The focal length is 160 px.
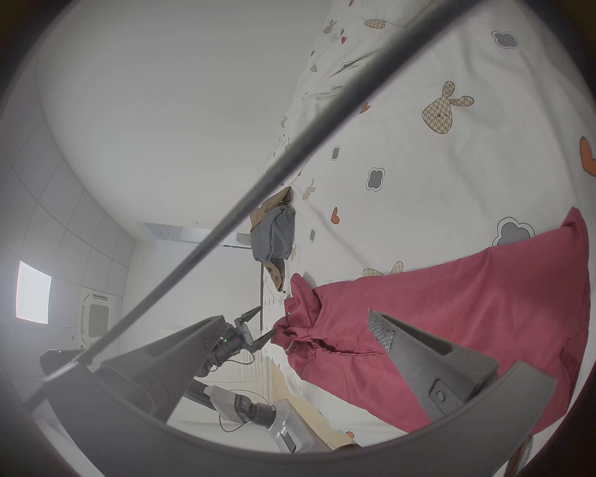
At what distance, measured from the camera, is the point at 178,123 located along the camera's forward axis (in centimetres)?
80.9

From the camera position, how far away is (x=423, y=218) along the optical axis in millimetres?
175

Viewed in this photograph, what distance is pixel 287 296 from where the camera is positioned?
60.1 centimetres

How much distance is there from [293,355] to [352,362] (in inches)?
11.76

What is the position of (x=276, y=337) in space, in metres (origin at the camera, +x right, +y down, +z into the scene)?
(-0.058, 0.275, 0.407)

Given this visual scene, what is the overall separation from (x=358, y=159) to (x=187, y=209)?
207.3 centimetres

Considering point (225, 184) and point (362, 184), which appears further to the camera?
point (225, 184)

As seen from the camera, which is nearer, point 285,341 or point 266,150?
point 285,341

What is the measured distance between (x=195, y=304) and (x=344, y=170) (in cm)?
347.6

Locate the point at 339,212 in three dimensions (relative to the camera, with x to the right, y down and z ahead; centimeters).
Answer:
(9.8, -6.1, 37.0)

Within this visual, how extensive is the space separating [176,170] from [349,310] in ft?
5.540

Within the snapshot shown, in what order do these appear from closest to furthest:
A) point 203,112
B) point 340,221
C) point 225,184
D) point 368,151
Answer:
point 368,151 → point 340,221 → point 203,112 → point 225,184

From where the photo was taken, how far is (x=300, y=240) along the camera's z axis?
0.581m

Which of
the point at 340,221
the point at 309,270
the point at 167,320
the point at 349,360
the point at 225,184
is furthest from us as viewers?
the point at 167,320

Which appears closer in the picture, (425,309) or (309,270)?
(425,309)

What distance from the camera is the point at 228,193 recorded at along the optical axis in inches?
60.93

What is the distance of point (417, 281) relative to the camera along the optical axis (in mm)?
156

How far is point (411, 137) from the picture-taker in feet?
0.613

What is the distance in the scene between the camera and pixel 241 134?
0.974 meters

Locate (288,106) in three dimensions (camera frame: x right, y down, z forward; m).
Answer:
(-0.053, -0.798, 0.805)

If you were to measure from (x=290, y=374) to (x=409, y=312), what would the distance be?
553 mm

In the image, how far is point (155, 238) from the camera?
2.934m

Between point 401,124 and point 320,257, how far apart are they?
351 millimetres
